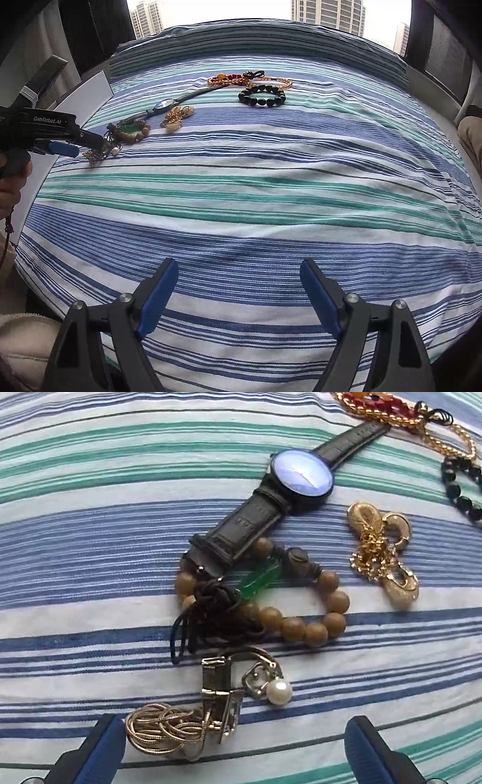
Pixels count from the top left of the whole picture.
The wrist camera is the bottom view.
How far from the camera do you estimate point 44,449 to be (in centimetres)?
16.6

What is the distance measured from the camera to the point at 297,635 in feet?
0.471

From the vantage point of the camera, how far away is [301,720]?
0.137 metres

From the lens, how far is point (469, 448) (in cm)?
25.8

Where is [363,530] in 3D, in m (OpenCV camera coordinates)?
(0.068, -0.033, 0.174)

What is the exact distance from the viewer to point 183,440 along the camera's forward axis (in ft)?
0.598

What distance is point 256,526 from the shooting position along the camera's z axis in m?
0.155

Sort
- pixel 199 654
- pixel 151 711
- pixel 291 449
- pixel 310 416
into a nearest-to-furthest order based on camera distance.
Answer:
pixel 151 711 → pixel 199 654 → pixel 291 449 → pixel 310 416

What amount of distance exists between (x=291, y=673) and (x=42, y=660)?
11.4 centimetres

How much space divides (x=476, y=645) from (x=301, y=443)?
17.4 centimetres

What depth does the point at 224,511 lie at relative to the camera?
0.168 metres

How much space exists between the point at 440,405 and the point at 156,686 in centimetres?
39.3

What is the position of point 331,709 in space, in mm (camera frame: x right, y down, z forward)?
(43, 55, 141)

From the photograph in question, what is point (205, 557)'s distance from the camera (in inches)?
5.52

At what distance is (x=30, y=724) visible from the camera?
113 millimetres

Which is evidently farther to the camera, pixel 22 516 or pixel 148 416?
pixel 148 416

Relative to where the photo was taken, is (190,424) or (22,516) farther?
(190,424)

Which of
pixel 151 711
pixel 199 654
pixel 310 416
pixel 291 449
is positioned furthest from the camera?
pixel 310 416

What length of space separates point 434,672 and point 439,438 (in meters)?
0.227

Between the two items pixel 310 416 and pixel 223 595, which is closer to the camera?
pixel 223 595

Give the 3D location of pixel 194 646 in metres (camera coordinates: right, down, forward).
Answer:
(-0.020, 0.025, 0.138)

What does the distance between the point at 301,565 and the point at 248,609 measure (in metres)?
0.036
